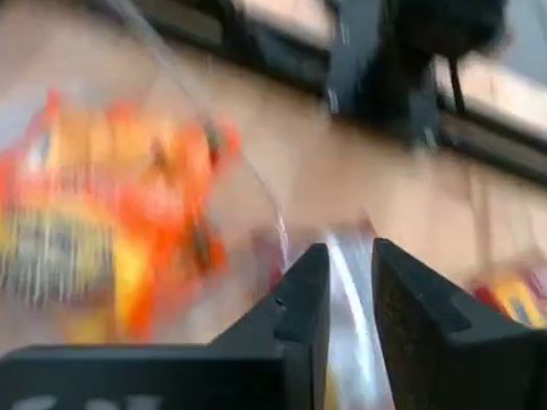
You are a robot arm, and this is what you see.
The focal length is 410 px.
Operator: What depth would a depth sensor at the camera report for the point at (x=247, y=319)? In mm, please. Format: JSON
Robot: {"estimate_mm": 68}
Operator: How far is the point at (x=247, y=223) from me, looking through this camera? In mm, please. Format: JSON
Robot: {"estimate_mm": 326}
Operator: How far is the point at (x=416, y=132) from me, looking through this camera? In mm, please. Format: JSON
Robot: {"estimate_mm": 407}
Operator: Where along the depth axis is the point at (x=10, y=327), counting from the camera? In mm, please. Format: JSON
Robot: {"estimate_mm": 250}
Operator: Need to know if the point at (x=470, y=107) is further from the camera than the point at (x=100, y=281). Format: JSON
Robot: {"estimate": true}
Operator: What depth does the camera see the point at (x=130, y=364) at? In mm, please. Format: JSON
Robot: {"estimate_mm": 37}
